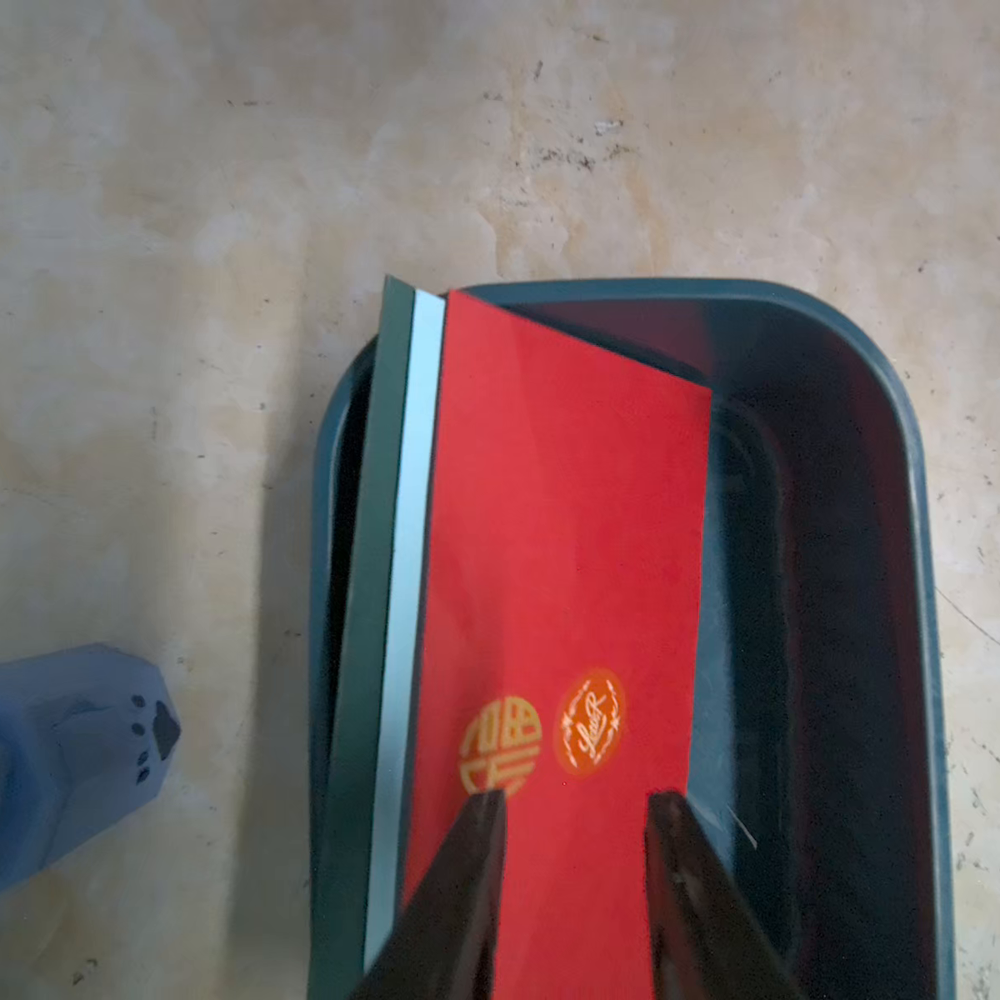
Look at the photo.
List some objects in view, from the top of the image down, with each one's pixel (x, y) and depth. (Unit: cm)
- red envelope: [563, 577]; 15.4 cm
- dark teal plastic bin: [817, 777]; 20.1 cm
- green book: [355, 892]; 12.2 cm

